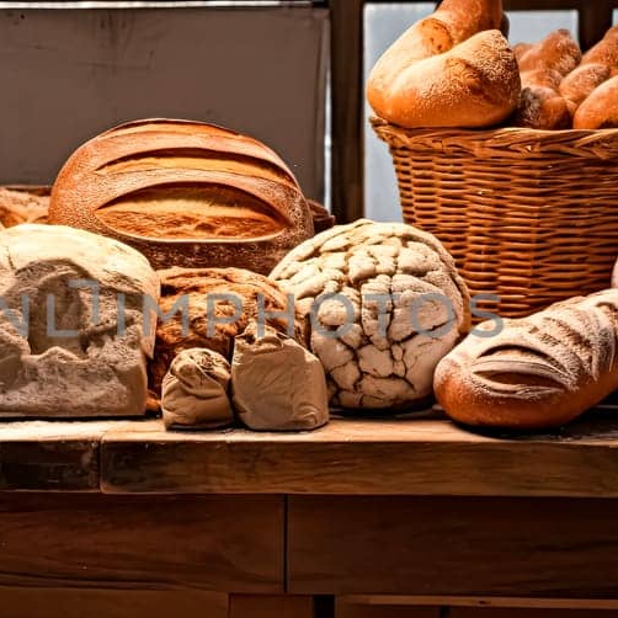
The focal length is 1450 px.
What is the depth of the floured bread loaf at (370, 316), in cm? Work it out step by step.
Edges: (339, 225), (428, 403)
Physical span: about 27.1 cm
Span in pixels = sqrt((428 - 339)^2 + (403 - 225)^2) = 199 px
Depth = focal length * physical span / span in pixels = 1450 * 27.1 / 199 = 197.5 cm
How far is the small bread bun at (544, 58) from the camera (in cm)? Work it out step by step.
Edges: (521, 73), (580, 48)
Physical span: about 10.8 cm
Span in pixels = sqrt((580 - 521)^2 + (73 - 48)^2) = 64 px
Depth = focal length * physical span / span in pixels = 1450 * 10.8 / 64 = 244.7 cm
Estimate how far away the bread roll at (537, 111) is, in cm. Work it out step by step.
Edges: (513, 114), (573, 114)
Physical span: about 9.3 cm
Span in pixels = 573 - 513 = 60 px
Depth = focal length * physical span / span in pixels = 1450 * 9.3 / 60 = 224.8 cm
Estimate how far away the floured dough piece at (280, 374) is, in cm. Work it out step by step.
Edges: (273, 330), (273, 431)
Physical span: about 13.0 cm
Span in pixels = 431 - 330 = 101 px
Depth = focal length * physical span / span in pixels = 1450 * 13.0 / 101 = 186.6 cm
